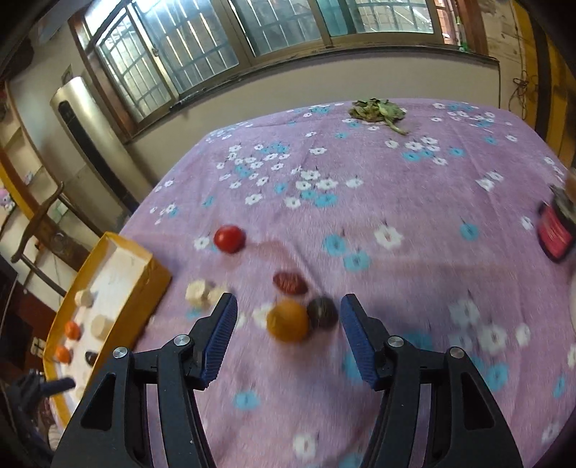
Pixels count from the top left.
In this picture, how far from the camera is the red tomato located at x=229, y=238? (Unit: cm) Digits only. 22.8
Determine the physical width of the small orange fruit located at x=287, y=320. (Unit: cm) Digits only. 2.9
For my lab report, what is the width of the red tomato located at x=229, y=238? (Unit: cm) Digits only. 3.4
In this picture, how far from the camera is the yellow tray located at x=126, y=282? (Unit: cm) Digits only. 27.5
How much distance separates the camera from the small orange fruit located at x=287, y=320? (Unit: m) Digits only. 0.143
